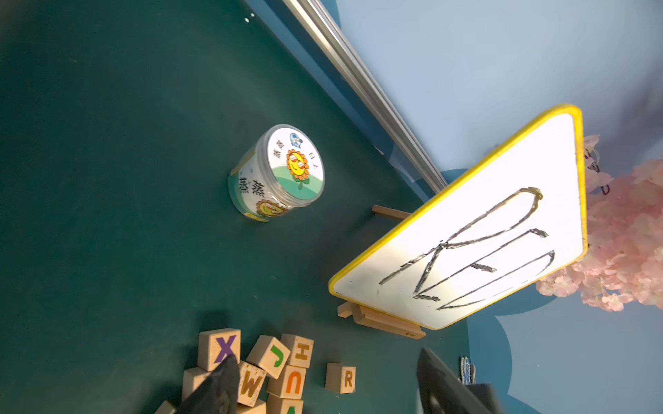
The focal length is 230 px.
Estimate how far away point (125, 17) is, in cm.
23.7
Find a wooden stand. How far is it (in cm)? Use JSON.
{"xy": [367, 316], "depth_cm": 32.2}
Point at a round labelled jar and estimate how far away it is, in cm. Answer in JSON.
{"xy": [277, 177], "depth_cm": 22.4}
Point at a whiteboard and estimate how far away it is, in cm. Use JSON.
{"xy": [500, 230], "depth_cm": 27.8}
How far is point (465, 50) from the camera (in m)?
0.391
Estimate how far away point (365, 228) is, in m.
0.464
